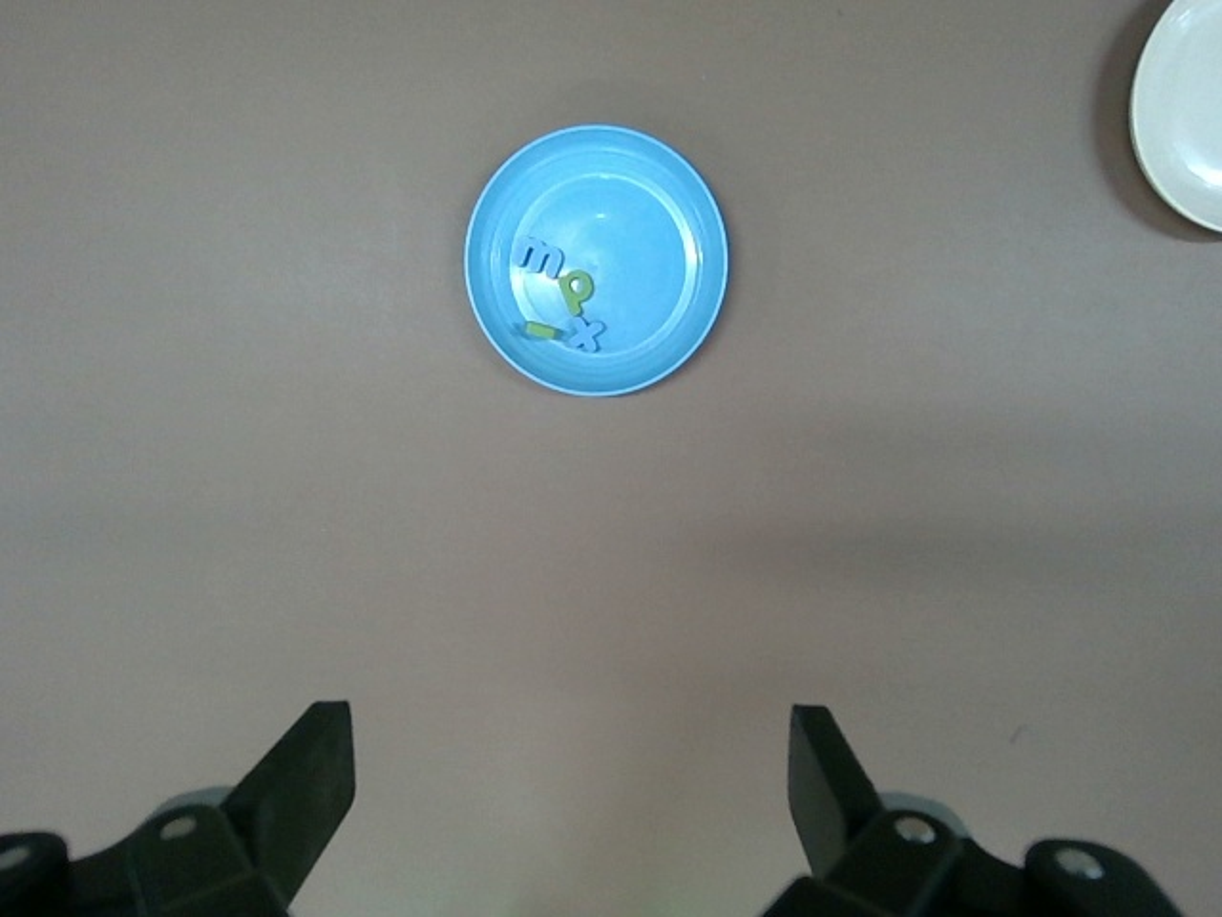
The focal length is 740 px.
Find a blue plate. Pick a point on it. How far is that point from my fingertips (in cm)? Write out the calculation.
Where the fingertips would meet: at (570, 746), depth ≈ 16.4 cm
Blue plate: at (596, 237), depth ≈ 57.2 cm
Ahead = object depth − fingertip depth = 57.2 − 16.4 = 40.8 cm
Right of the fingertips ≈ -0.5 cm
Down from the fingertips ≈ -23.9 cm
Distance = √(ahead² + right² + down²) = √(40.8² + (-0.5)² + (-23.9)²) = 47.3 cm
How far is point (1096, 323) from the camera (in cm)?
57.5
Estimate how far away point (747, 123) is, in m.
0.559
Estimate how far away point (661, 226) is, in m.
0.566
